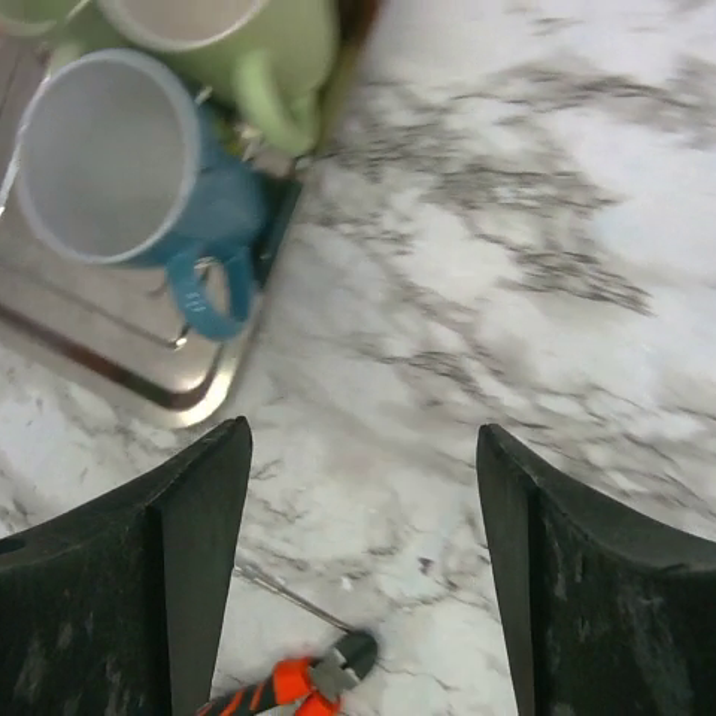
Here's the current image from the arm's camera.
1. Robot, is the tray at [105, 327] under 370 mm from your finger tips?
yep
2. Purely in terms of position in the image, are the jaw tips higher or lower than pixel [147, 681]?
higher
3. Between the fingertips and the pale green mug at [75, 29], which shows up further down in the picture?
the fingertips
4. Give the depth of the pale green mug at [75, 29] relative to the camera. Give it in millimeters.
around 253 mm
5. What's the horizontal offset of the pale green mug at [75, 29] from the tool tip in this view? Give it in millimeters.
128 mm left
